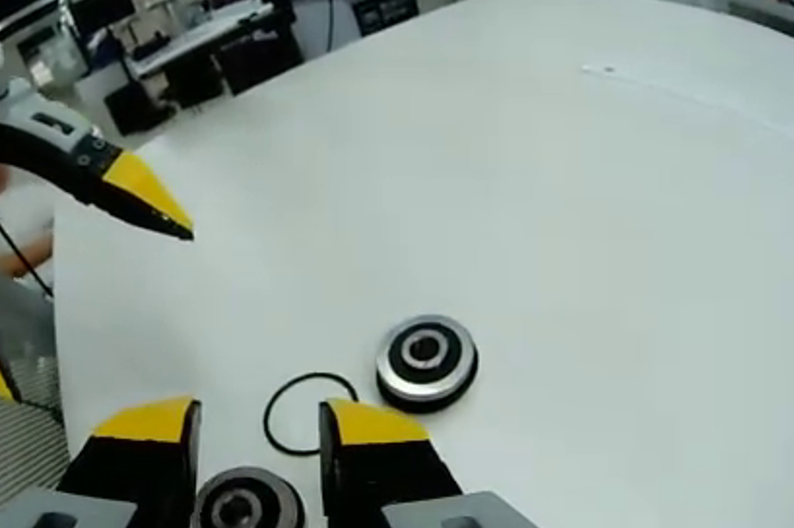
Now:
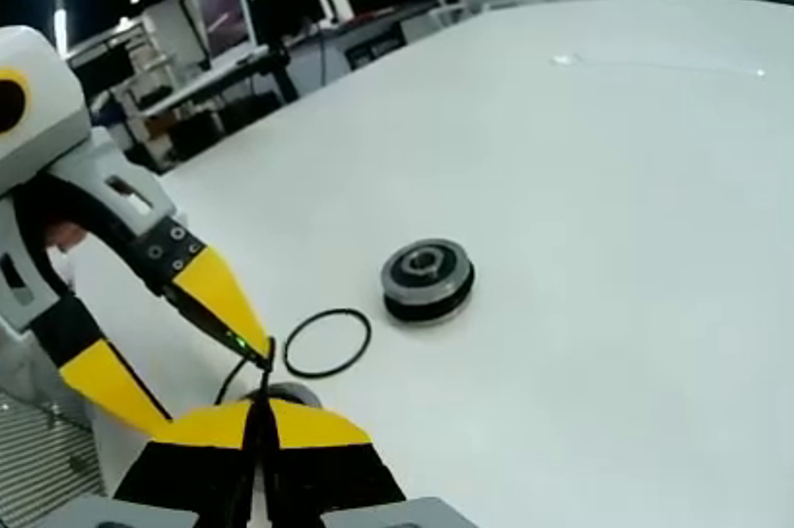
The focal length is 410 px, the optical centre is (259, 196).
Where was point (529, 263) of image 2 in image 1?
[538, 351]
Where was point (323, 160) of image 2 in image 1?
[323, 154]
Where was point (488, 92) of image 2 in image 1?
[511, 95]
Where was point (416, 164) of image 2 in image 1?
[427, 182]
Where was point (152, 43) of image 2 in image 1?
out of view
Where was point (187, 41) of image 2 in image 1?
out of view
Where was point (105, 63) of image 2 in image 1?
out of view
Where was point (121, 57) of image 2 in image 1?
out of view
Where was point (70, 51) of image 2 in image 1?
out of view
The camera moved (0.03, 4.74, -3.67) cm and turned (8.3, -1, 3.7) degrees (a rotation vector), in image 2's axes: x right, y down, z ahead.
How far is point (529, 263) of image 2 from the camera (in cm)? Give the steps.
In image 1: (538, 351)
Lens distortion: too large to triangulate
Depth by eye ~ 16.3 cm
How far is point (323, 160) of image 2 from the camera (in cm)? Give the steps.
In image 1: (323, 154)
Lens distortion: small
Without the rotation = (323, 154) rotated by (-8.3, 1, -3.7) degrees = (329, 209)
Disparity in y = 209 - 160 = 49 px
Pixels from centre = 209 - 196 = 13 px
Depth = (focal length * move down - pixels from centre * move ahead) / disparity = (410 * 4.74 - 13 * (-3.67)) / 49 = (1943.4 - (-47.71)) / 49 = 1991.11 / 49 = 40.6 cm
